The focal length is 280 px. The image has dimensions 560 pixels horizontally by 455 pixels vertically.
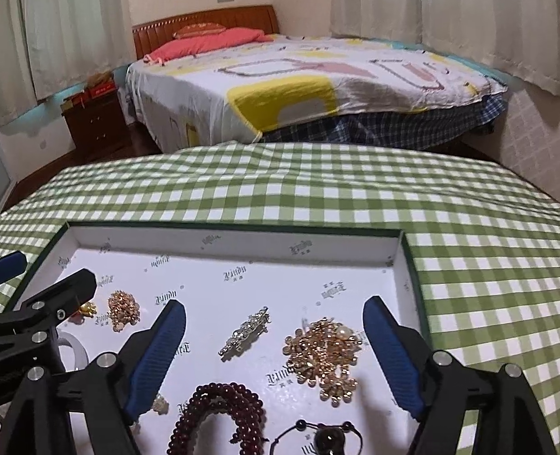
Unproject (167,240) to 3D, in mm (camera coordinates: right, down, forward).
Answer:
(-97, 11, 224)

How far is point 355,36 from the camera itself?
151.8cm

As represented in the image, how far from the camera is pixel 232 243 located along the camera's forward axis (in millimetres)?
217

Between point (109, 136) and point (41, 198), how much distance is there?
171.4 cm

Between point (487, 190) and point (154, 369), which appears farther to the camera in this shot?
point (487, 190)

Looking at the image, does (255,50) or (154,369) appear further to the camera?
(255,50)

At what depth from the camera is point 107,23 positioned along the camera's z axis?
4.520 ft

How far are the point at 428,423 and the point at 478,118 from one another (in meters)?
1.30

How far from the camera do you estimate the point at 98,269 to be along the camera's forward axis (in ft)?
0.73

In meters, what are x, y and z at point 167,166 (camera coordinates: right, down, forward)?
(-0.163, -0.089, 0.372)

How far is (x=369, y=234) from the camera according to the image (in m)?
0.19

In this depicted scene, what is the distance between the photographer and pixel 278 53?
0.90m

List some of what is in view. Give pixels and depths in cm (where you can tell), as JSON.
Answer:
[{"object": "tray", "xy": [237, 239], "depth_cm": 21.3}, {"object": "coiled dark red bead bracelet", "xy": [219, 432]}, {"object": "crystal brooch", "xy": [246, 331], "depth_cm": 17.2}, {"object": "gold chain", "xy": [123, 310]}]

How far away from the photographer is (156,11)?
1.61 m

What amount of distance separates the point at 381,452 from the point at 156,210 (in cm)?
30.4

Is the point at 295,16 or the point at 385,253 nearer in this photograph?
the point at 385,253

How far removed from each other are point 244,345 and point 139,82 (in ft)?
5.34

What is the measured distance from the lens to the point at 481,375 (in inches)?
2.42
